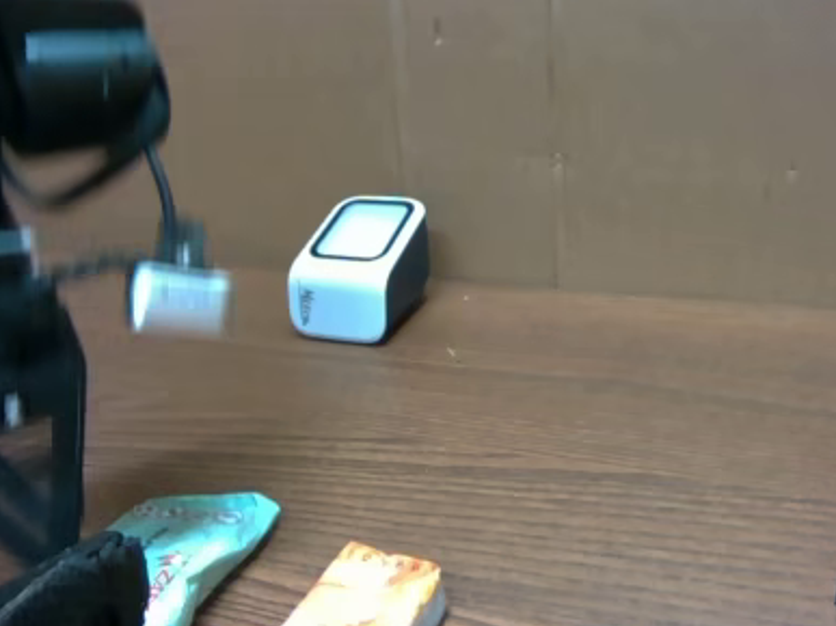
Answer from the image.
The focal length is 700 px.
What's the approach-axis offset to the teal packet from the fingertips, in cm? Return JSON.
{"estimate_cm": 19.3}
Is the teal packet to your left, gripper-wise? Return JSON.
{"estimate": true}
